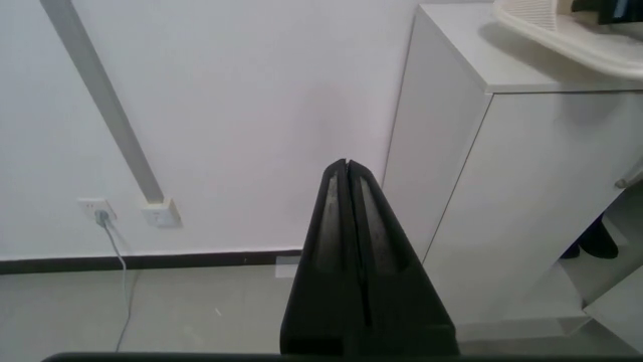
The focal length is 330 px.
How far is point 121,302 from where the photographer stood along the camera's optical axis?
1.010 meters

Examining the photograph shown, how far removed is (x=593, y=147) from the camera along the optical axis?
407 millimetres

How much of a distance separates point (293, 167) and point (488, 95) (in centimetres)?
51.5

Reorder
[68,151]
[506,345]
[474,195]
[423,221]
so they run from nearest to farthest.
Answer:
[474,195], [423,221], [68,151], [506,345]

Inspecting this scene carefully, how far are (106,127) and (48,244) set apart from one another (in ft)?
1.812

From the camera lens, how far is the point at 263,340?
93.7 cm

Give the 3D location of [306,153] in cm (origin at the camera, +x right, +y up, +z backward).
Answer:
(-3.1, 7.5, -77.4)

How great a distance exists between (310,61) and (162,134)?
363mm

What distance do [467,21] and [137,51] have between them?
0.561 meters

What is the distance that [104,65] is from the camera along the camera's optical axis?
611 mm

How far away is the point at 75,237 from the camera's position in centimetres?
96.6

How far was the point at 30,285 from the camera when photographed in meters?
1.042

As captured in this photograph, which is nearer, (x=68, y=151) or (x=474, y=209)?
(x=474, y=209)

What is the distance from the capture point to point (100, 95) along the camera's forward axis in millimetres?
633

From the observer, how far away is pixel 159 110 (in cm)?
67.8

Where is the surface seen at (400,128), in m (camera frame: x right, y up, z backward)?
(0.164, 0.117, -0.676)

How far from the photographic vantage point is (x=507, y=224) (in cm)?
51.4

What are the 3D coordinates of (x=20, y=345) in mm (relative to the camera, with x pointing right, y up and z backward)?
(-849, -454, -931)

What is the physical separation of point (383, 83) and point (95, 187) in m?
0.741

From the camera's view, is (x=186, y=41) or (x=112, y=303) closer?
(x=186, y=41)

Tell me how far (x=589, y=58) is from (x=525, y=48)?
9.6 centimetres

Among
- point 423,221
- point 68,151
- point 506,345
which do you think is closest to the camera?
point 423,221

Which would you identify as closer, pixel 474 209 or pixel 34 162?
pixel 474 209
